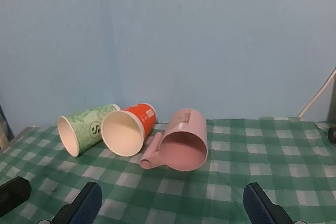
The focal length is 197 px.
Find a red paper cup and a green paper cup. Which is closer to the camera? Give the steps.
Red paper cup: pixel (130, 130), depth ≈ 38.9 cm
Green paper cup: pixel (82, 131), depth ≈ 34.1 cm
Compare the depths: 34.1 < 38.9
Closer: green paper cup
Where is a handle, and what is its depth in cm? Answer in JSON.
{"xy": [151, 151], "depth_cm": 33.3}
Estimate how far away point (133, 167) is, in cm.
32.8
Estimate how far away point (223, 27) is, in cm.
33.6
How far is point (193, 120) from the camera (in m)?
0.308
